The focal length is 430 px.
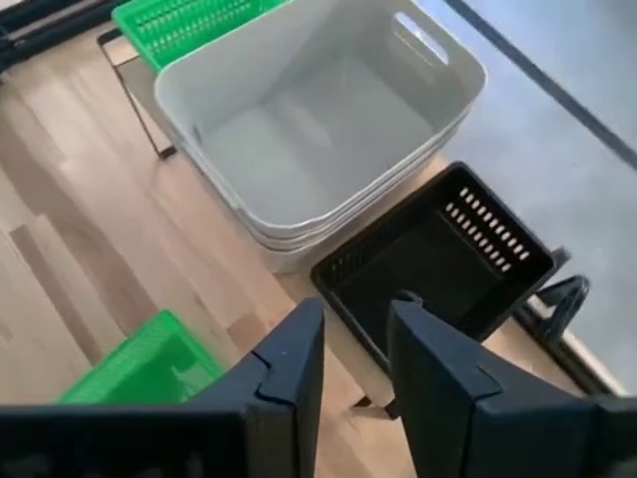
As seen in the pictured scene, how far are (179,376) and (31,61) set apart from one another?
0.486 meters

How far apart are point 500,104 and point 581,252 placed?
2.089ft

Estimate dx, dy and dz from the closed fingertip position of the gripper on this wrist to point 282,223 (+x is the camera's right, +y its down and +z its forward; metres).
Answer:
(-0.038, -0.031, 0.227)

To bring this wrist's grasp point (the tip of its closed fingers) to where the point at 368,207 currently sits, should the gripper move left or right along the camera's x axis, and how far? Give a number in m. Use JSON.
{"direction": "right", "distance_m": 0.031}

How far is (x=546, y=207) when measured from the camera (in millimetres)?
1509

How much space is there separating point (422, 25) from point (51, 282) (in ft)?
1.532

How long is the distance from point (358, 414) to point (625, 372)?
1.258m

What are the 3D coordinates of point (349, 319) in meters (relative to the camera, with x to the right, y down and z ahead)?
(0.022, 0.057, 0.309)

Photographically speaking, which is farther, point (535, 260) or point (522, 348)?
point (522, 348)

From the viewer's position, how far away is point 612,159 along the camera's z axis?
1617 mm

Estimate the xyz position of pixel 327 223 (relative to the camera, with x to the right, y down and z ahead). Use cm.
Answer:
(0.6, -1.0, 28.6)

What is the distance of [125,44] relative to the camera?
413 millimetres

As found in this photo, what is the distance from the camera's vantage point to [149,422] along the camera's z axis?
35 millimetres

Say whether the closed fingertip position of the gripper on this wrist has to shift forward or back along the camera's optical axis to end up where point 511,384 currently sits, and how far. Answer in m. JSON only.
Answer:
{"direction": "back", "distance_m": 0.045}

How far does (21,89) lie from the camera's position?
0.576 meters

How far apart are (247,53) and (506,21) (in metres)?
1.931

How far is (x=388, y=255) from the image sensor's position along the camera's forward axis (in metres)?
0.363

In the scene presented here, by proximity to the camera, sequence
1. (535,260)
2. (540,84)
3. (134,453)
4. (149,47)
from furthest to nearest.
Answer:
1. (540,84)
2. (149,47)
3. (535,260)
4. (134,453)

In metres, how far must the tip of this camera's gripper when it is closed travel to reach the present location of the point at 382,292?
0.249

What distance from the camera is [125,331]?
18.74 inches

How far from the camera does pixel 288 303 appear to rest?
50.4 cm

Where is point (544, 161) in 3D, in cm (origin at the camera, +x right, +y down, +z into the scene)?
(83.3, -28.6, 158.6)

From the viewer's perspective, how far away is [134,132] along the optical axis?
568 millimetres

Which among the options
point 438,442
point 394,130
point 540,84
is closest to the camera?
point 438,442

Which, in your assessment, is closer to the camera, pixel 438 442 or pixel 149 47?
pixel 438 442

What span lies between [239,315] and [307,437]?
436 millimetres

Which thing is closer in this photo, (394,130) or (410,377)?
(410,377)
